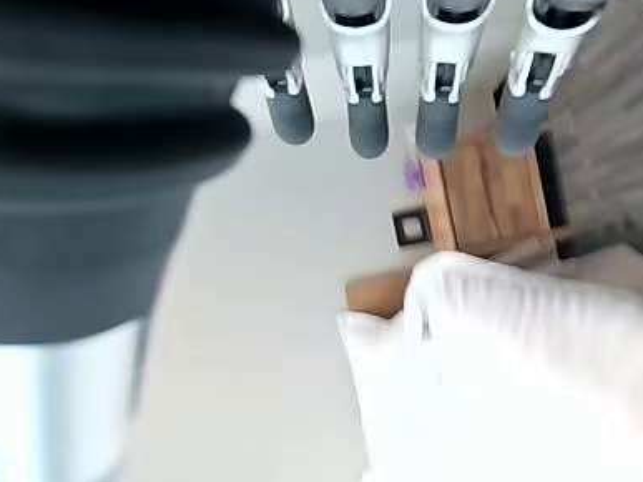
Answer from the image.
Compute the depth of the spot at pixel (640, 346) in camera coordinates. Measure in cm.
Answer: Approximately 41.2cm.
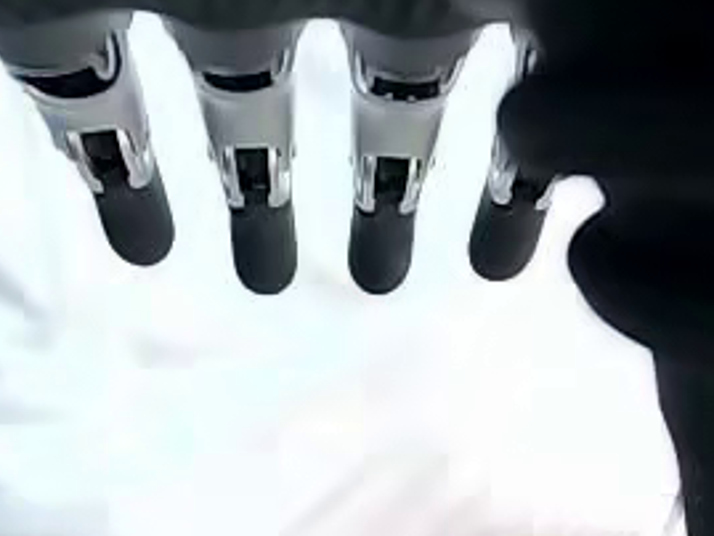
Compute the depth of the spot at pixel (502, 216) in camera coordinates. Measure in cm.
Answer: Approximately 19.5cm.
